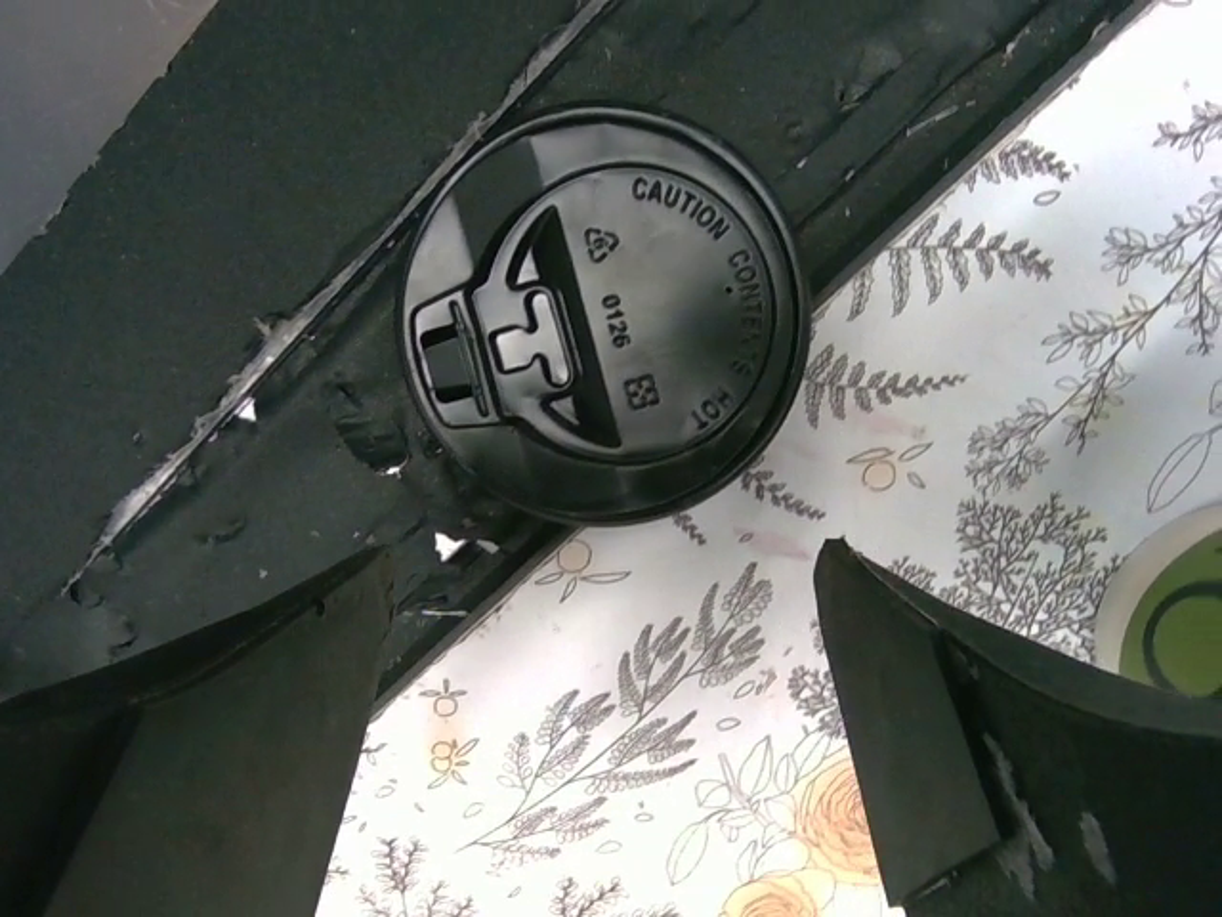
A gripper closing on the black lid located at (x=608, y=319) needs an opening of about 3.2 in.
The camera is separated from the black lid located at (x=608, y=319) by 6.0 in.
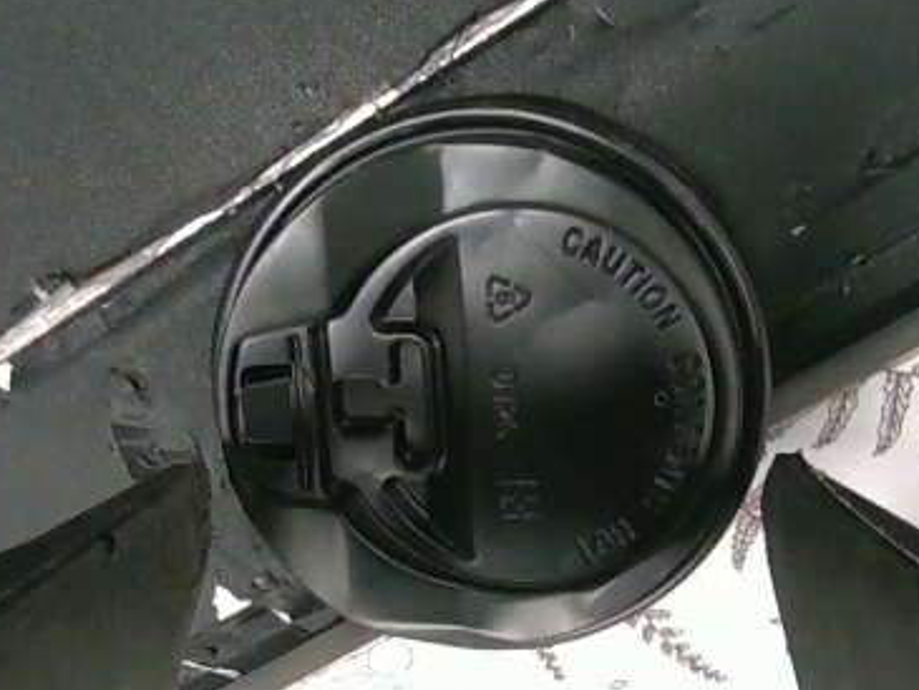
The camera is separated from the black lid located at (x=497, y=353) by 5.8 in.
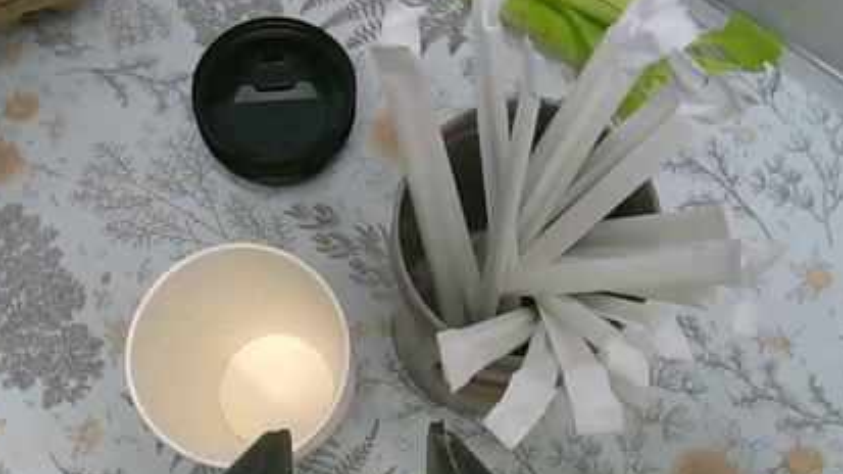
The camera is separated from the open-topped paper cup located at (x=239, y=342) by 16.0 in.
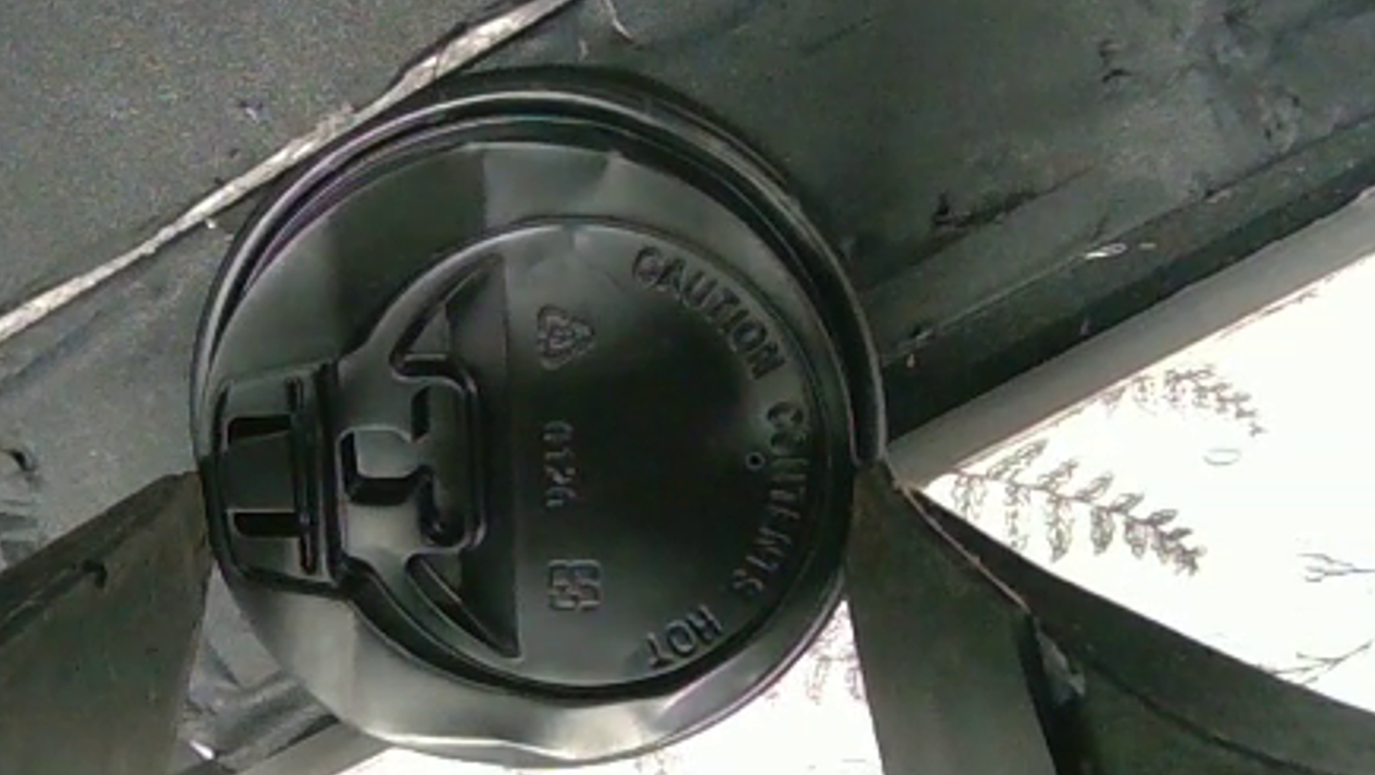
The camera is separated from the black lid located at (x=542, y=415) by 5.5 in.
